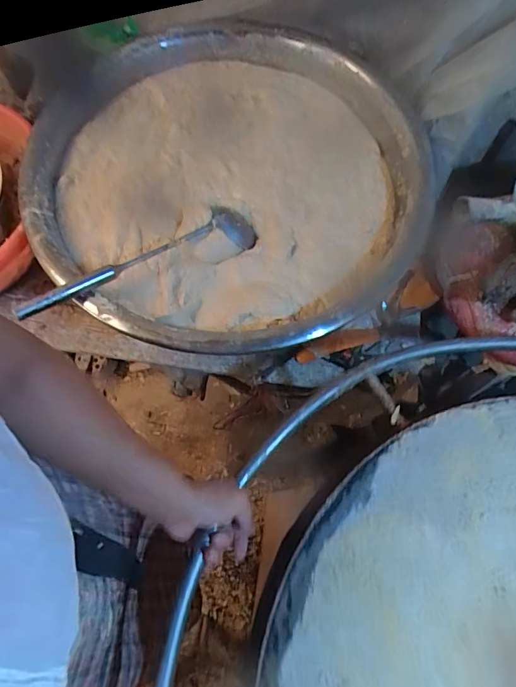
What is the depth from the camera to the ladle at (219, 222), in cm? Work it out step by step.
Opposite edges: (17, 307), (256, 233)
Physical span across the line of sight ~ 35.4 cm
Span in the image = sqrt((256 - 17)**2 + (307 - 233)**2) = 250 px
Focal length ~ 450 px
Depth = focal length * physical span / span in the image = 450 * 35.4 / 250 = 63.7 cm
